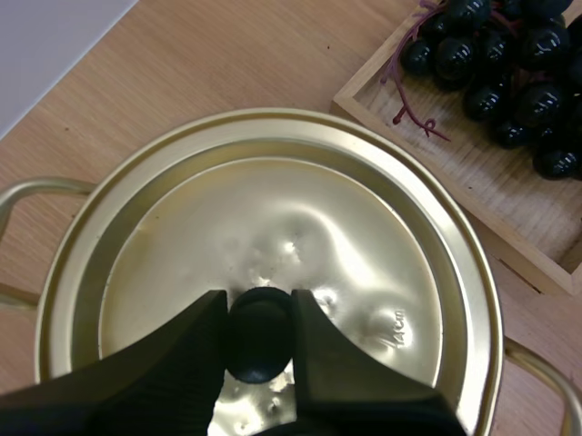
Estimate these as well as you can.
- Between the surface at (46, 141) and the surface at (90, 343), how far is it, in metres? Format: JSON
- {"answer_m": 0.15}
- Between the surface at (173, 113) and the surface at (305, 282), how far is it, in metres? Format: JSON
- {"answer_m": 0.15}
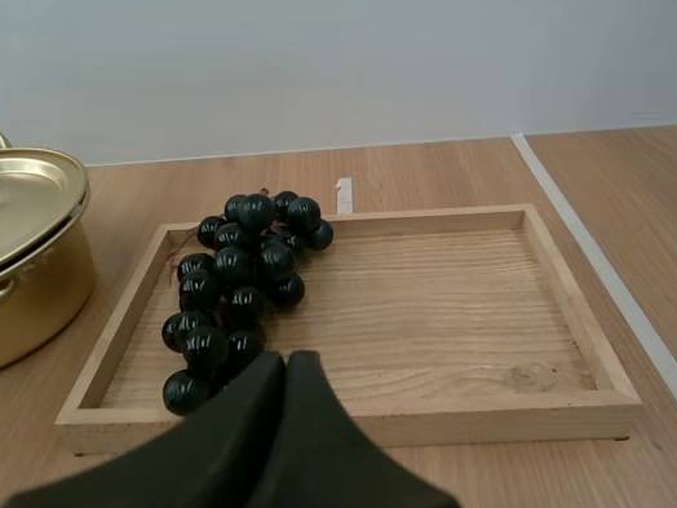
- Between the surface at (92, 268) and the surface at (27, 392), how far is it, in metres? Format: JSON
- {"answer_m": 0.09}
- Between the surface at (602, 285) and the surface at (231, 234), how far is it, in metres? Format: JSON
- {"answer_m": 0.22}
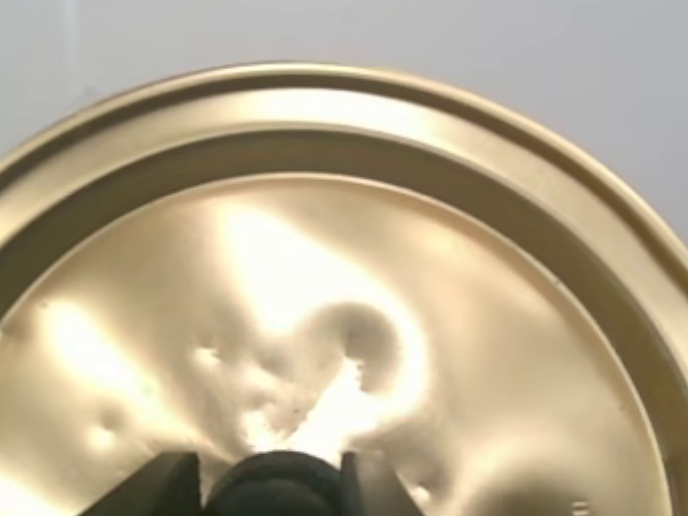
- Between the surface at (495, 61) and the surface at (166, 5), how far is it, in metres? Format: JSON
- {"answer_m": 0.19}
- Between the surface at (27, 45) and the surface at (676, 7), how far is it, in metres? Format: JSON
- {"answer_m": 0.36}
